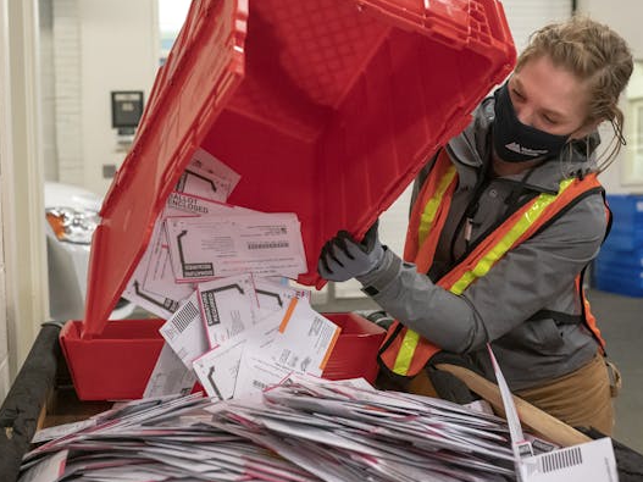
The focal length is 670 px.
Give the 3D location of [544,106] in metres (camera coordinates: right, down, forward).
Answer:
(0.41, -0.25, 1.26)

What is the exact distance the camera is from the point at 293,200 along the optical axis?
1.28m

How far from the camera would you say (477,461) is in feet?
2.72

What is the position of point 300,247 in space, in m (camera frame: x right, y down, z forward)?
(-0.04, 0.01, 1.24)

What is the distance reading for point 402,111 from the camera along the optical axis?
1.06m

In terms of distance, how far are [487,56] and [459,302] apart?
551 millimetres

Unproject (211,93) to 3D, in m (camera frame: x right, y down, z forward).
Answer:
(-0.11, -0.15, 0.67)

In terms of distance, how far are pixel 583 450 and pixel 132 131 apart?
4.81 m

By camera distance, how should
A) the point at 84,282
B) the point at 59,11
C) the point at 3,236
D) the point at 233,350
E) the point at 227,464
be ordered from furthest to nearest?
the point at 59,11 → the point at 84,282 → the point at 3,236 → the point at 233,350 → the point at 227,464

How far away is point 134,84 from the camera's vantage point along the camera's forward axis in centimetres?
512

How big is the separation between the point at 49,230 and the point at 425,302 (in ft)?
6.94

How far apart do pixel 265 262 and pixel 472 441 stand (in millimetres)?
499

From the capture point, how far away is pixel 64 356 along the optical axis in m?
1.22

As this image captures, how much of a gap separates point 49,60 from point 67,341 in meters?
4.51

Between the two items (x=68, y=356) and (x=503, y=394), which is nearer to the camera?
(x=503, y=394)

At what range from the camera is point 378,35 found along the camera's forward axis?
1.07 metres

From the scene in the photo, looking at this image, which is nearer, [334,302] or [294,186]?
[294,186]

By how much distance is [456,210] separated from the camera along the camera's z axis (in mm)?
1414

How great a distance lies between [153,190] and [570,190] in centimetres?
83

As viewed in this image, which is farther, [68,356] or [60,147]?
[60,147]

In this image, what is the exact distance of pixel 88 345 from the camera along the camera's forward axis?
1.17 meters

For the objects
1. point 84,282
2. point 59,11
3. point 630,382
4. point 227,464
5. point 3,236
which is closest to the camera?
point 227,464

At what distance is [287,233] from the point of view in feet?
4.04
